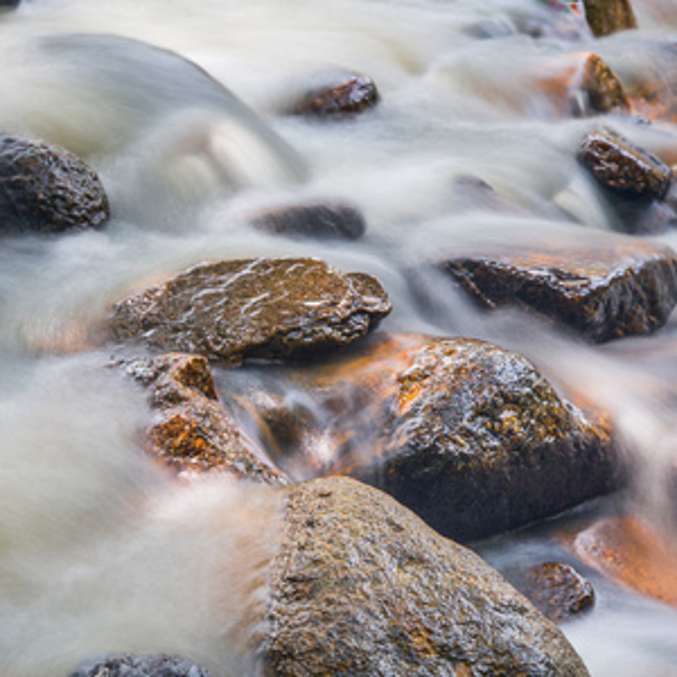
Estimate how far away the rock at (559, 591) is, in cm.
428.1
